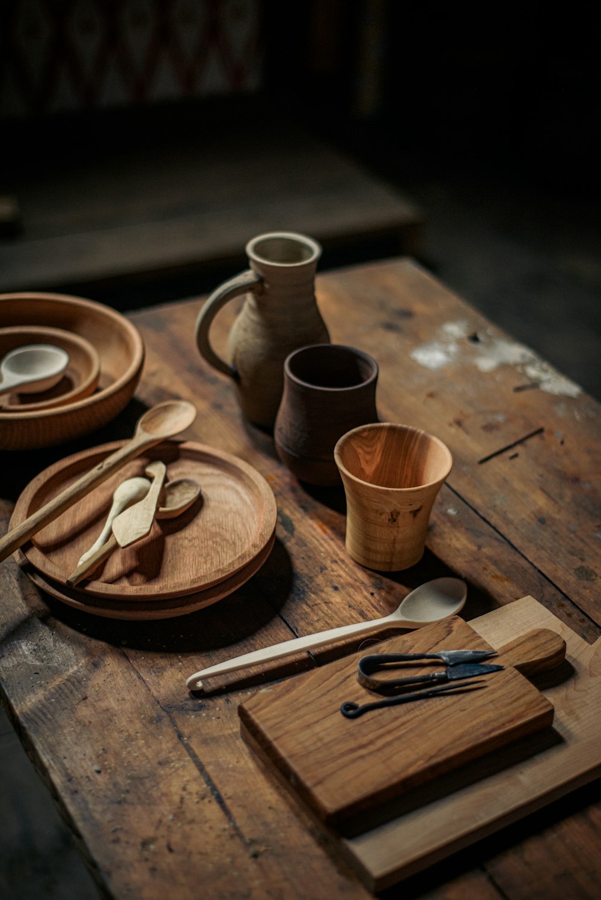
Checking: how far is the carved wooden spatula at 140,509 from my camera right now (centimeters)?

111.7

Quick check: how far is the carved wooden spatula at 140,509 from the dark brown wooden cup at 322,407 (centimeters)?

19.1

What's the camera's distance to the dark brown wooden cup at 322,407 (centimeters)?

115.3

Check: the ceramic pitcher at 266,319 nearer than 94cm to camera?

No

